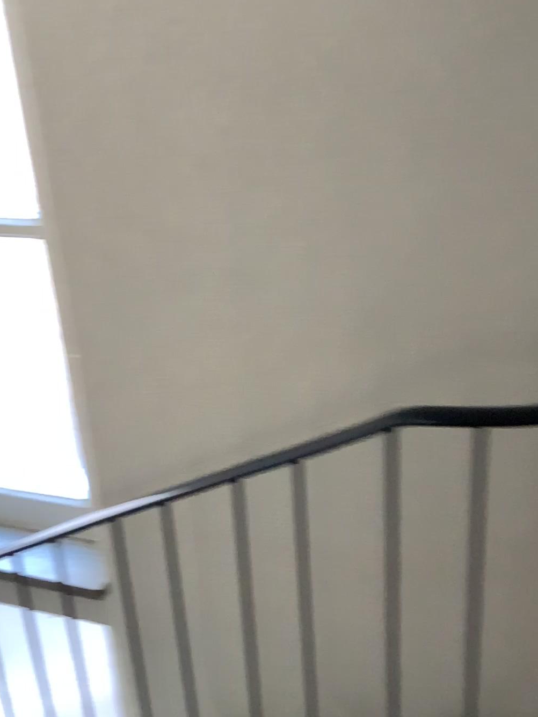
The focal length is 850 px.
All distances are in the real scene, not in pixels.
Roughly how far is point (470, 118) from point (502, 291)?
34 centimetres

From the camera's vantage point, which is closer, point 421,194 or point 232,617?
point 421,194

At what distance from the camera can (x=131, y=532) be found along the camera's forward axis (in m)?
2.28

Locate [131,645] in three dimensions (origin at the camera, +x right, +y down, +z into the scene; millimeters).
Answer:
(-383, 799, 2410)

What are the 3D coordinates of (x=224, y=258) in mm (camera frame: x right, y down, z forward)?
(-96, -213, 1820)

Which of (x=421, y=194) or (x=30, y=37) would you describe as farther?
(x=30, y=37)

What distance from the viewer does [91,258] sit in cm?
196

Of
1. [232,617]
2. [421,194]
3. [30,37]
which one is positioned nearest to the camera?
[421,194]

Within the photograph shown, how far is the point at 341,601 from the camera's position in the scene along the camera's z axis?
82.4 inches

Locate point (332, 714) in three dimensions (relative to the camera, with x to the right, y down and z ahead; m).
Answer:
(0.17, 0.92, 2.25)

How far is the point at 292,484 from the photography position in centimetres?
192

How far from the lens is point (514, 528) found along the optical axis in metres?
1.83

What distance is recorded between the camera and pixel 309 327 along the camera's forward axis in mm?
1816

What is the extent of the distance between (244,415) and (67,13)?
3.09 feet

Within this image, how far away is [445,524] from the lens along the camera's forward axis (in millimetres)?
1898

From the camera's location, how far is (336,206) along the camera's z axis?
5.51 ft

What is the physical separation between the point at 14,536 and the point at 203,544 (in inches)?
31.9

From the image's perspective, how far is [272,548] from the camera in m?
2.11

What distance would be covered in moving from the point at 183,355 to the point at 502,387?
0.71 m

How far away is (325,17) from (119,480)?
1.25 m

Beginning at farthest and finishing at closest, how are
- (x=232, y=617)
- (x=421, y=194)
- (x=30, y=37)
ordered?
1. (x=232, y=617)
2. (x=30, y=37)
3. (x=421, y=194)

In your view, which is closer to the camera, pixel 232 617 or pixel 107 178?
pixel 107 178

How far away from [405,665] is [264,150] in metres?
1.28
